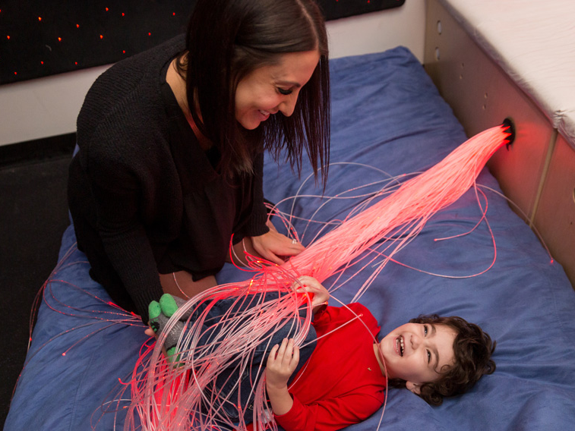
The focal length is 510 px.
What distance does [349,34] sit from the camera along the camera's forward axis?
2852mm

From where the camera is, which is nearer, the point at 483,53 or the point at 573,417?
the point at 573,417

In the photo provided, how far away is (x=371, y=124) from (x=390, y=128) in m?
0.09

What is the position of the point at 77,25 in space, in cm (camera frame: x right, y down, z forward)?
(-102, -92, 245)

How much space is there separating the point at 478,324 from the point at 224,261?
81 cm

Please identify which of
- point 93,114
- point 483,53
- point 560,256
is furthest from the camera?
point 483,53

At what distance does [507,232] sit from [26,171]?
8.25ft

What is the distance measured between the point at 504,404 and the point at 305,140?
0.88 meters

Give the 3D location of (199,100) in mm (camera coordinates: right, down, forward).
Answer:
(-186, -243, 1073)

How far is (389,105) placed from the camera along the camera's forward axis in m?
2.37

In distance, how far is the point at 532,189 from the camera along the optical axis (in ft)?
5.84

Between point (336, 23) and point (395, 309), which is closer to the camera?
point (395, 309)

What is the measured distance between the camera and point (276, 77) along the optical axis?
1.01 metres

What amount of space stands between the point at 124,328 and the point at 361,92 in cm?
155

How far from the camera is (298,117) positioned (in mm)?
1272

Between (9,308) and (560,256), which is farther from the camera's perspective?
(9,308)

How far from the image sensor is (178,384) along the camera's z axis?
4.57 ft

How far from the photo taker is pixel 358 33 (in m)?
2.86

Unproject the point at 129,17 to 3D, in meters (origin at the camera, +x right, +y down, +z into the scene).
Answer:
(-0.77, -0.97, 2.48)

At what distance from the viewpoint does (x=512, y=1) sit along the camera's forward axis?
2051 millimetres

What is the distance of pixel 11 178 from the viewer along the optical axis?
2.83 meters

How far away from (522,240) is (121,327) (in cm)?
136

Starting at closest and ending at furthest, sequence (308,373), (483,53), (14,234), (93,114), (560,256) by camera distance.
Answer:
1. (93,114)
2. (308,373)
3. (560,256)
4. (483,53)
5. (14,234)
